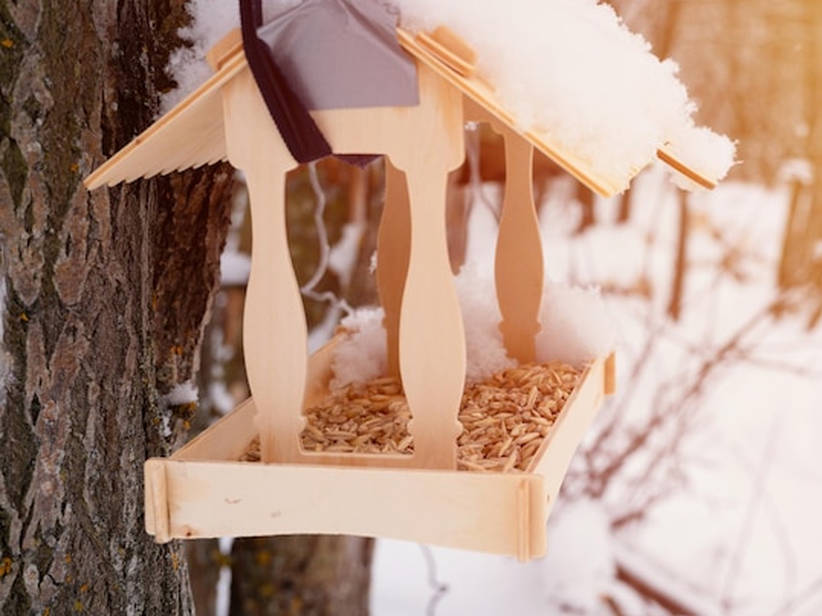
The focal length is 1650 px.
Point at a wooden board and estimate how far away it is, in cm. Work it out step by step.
Pixel: (365, 488)
Endpoints: (145, 492), (563, 474)
Apparent size = sqrt((563 - 145)^2 + (492 - 474)^2) = 418 px
Actual size ≈ 19.9 cm
Distance from the camera = focal length * actual size / apparent size = 1650 * 19.9 / 418 = 78.6 cm
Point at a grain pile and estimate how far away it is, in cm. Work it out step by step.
Pixel: (482, 418)
Endpoints: (246, 451), (561, 408)
Apparent size = sqrt((561 - 246)^2 + (451 - 408)^2) = 318 px
Actual size ≈ 17.8 cm
Distance from the camera = focal length * actual size / apparent size = 1650 * 17.8 / 318 = 92.4 cm
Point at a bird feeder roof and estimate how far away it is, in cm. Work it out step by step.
Pixel: (347, 81)
Endpoints: (109, 159), (686, 150)
Apparent size = sqrt((686 - 109)^2 + (159 - 150)^2) = 577 px
Actual size ≈ 26.9 cm
Distance from the camera = focal length * actual size / apparent size = 1650 * 26.9 / 577 = 76.9 cm
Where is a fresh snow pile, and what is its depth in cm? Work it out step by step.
Pixel: (482, 335)
Endpoints: (335, 350), (613, 317)
Apparent size = sqrt((613 - 335)^2 + (350 - 317)^2) = 280 px
Actual size ≈ 17.8 cm
Distance from the camera = focal length * actual size / apparent size = 1650 * 17.8 / 280 = 104.9 cm
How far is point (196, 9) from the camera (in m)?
0.907
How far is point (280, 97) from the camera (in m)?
0.763
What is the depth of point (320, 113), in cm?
77.5
